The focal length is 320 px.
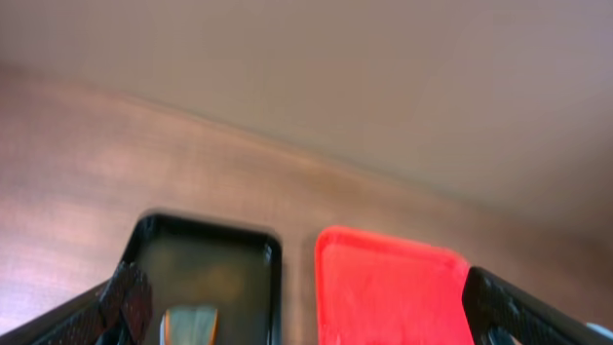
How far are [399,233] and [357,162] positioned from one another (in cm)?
18.3

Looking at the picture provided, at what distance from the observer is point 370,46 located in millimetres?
524

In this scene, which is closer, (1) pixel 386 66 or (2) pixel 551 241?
(1) pixel 386 66

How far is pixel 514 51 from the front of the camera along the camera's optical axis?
20.55 inches

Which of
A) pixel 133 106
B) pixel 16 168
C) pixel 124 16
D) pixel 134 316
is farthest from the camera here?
pixel 133 106

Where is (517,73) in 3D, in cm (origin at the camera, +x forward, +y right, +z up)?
(54.7, 36.7, 17.3)

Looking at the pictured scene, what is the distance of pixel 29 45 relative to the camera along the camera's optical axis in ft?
1.762

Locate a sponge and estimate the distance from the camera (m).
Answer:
(190, 324), 0.327 m

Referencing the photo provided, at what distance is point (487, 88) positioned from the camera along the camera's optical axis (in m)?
0.566

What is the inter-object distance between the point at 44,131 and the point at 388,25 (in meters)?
0.557

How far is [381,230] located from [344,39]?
333 millimetres

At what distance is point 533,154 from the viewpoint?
0.660m

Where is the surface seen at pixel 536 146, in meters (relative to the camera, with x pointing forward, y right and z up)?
(0.647, 0.475, 0.053)

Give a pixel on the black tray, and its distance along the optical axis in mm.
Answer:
[204,270], 400 mm

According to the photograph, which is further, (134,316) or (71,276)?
(71,276)

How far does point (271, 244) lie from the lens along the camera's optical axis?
43.9cm

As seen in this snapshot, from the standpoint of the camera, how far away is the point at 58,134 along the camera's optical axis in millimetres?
481

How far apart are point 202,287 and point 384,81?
0.443 m

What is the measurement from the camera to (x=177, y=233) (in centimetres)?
42.1
